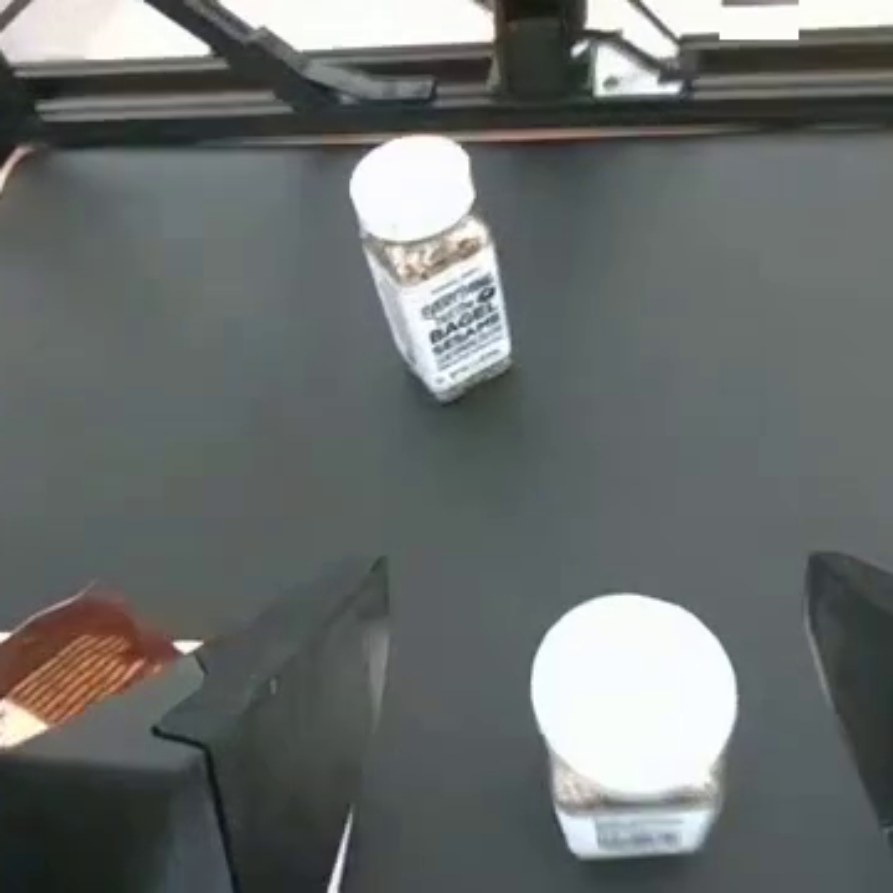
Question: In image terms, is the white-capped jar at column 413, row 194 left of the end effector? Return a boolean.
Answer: true

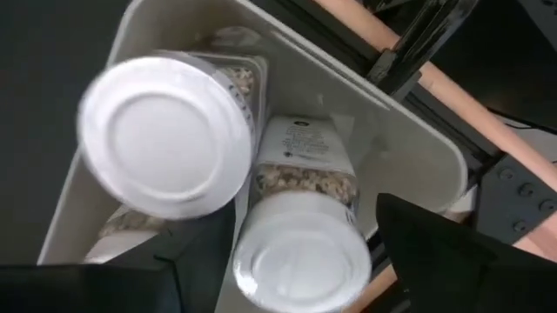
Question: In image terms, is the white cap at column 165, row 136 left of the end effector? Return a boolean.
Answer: true

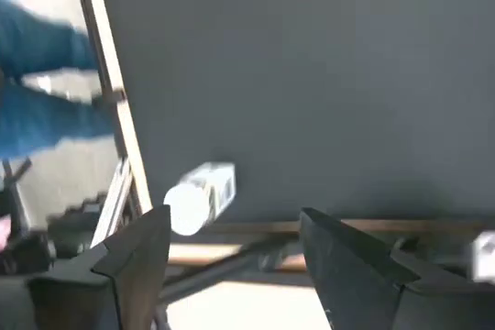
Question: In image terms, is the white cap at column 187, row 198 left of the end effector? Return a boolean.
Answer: true

